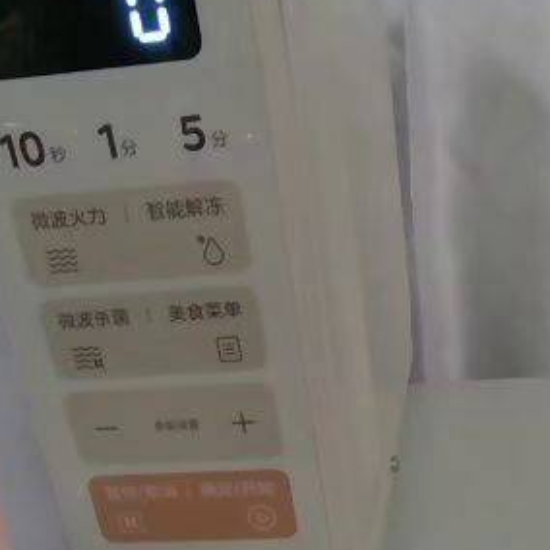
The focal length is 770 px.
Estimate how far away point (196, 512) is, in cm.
21.8
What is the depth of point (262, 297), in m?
0.192
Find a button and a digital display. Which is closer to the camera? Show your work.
Button: pixel (204, 423), depth: about 20.7 cm
Digital display: pixel (101, 8), depth: about 16.7 cm
Compare the depths: 16.7 < 20.7
Closer to the camera: digital display
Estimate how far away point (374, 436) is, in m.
0.307
